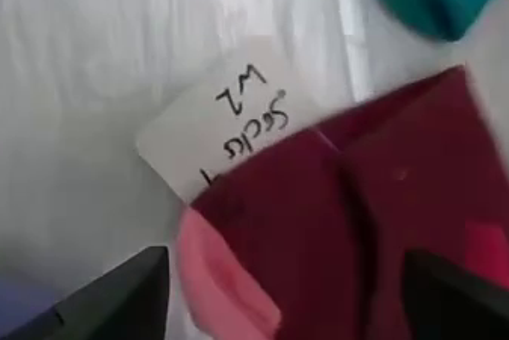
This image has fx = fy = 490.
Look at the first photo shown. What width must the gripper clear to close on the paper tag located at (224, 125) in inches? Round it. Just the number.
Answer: 1
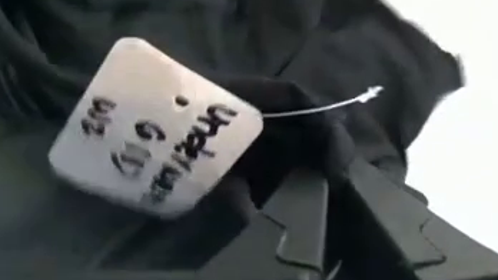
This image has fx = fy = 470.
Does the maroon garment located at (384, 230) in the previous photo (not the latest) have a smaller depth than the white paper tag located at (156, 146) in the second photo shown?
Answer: No
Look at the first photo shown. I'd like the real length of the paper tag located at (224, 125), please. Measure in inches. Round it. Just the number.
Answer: 2
